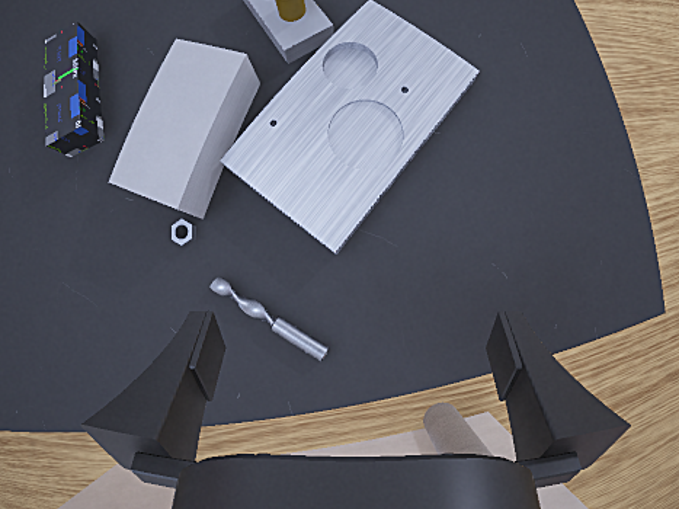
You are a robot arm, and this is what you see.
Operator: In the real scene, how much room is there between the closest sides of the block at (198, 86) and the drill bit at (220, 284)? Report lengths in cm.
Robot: 4.2 cm
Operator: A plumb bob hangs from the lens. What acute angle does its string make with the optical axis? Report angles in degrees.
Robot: 4 deg
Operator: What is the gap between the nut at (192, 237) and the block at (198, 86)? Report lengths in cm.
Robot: 0.5 cm
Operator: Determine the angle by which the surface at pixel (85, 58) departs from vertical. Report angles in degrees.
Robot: 1 deg
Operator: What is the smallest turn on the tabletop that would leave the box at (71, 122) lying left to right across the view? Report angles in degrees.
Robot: 72 deg
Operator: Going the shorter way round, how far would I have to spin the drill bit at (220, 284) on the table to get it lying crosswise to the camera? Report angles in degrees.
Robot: 32 deg
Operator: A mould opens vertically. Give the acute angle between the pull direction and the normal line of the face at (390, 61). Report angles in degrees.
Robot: 0 deg
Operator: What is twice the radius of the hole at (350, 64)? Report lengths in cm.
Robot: 3.8 cm
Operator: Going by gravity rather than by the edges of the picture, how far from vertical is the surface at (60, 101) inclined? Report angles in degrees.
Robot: 90 deg
